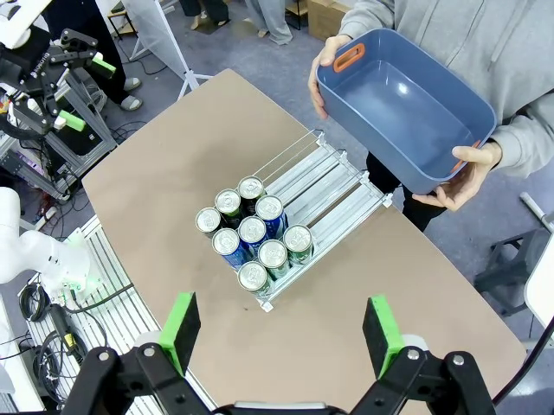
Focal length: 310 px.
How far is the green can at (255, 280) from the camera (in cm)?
54.0
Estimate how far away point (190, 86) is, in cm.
200.8
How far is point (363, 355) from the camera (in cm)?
58.5
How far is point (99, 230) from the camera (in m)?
0.920
